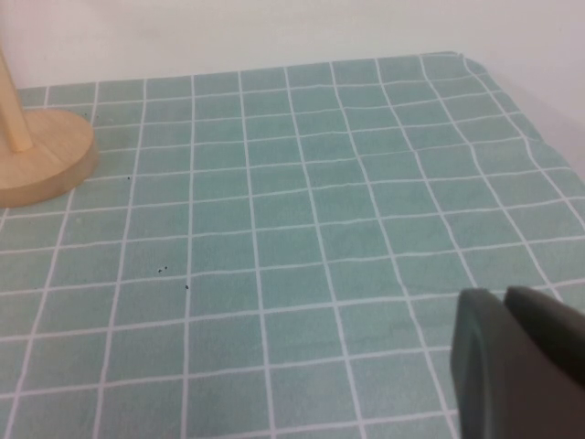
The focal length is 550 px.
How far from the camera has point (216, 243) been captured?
415 millimetres

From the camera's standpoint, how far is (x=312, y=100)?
56.7cm

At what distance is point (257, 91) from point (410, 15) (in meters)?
0.184

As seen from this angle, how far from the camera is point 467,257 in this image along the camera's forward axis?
39.5 cm

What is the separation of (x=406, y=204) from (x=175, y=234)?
184mm

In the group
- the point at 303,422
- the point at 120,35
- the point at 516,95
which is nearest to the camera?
the point at 303,422

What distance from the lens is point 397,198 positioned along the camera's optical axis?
448 millimetres

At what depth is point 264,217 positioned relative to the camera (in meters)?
0.436

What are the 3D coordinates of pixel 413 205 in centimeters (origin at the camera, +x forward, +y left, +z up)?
(44.0, -10.2, 1.6)

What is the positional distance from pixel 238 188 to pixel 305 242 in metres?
0.087

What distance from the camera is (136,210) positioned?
0.448 m

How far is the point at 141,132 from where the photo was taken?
0.534 metres

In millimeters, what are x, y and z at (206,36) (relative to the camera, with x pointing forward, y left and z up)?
(586, 83, 200)

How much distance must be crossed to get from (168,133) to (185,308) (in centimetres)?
22.0

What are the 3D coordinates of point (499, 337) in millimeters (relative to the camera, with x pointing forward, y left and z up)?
(79, -30, -16)

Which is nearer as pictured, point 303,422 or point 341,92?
point 303,422

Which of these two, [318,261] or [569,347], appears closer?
[569,347]

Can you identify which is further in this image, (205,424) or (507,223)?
(507,223)

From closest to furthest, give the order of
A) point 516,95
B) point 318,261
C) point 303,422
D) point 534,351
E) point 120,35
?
point 534,351 → point 303,422 → point 318,261 → point 120,35 → point 516,95

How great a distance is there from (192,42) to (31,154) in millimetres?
211

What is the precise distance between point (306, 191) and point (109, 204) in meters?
0.162

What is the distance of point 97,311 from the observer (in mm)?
371

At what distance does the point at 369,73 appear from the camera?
1.980 ft
